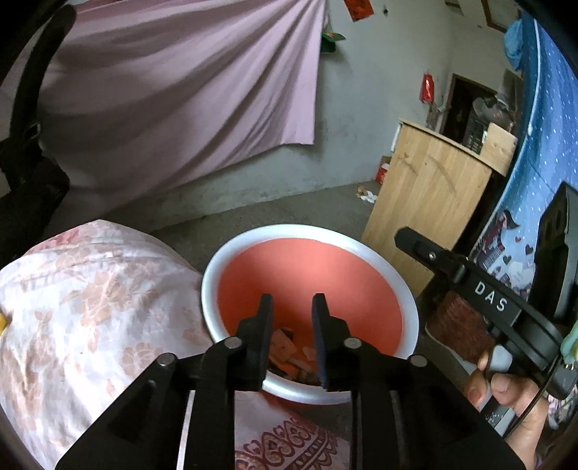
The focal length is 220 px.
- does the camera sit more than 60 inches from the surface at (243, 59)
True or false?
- False.
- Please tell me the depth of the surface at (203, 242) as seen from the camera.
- 41.1 inches.
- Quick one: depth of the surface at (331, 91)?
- 46.9 inches.
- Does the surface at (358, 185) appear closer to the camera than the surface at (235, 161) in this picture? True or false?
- False.
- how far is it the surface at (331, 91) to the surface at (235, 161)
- 31.8 inches.
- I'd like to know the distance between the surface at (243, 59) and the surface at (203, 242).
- 35.8 inches.
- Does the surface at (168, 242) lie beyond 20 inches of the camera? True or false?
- True.
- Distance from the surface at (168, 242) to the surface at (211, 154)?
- 18.7 inches.
